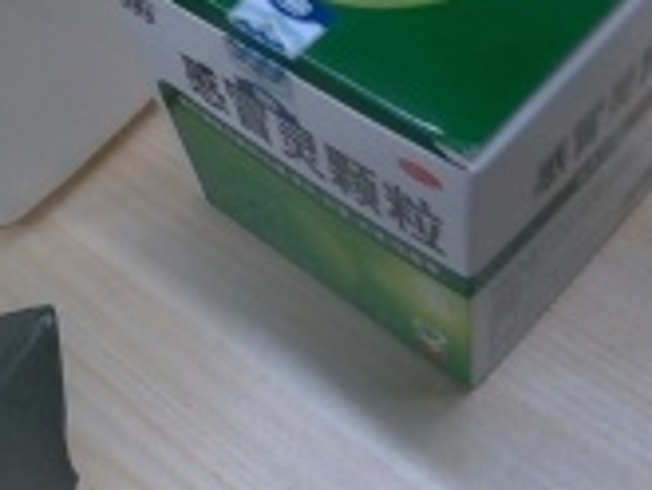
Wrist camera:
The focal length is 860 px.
Any idea how far the green carton seen at (436, 65) is from the point at (191, 377)?
Options: 4.4 cm | 9.5 cm | 20.5 cm
Answer:
9.5 cm
Checking: how far is the green carton seen at (436, 65) from my camera right now?
Options: 12.4 cm | 20.6 cm
Answer:
12.4 cm
Which has the larger distance to the camera, the point at (191, 377) or the point at (397, 1)?
Options: the point at (397, 1) | the point at (191, 377)
Answer:
the point at (191, 377)
The point at (559, 373) from the point at (108, 203), distance?
Options: 11.6 cm | 16.5 cm
Answer:
11.6 cm
The point at (511, 152) — depth?
Options: 12.1 cm | 2.8 cm | 25.4 cm | 5.8 cm
Answer:
12.1 cm
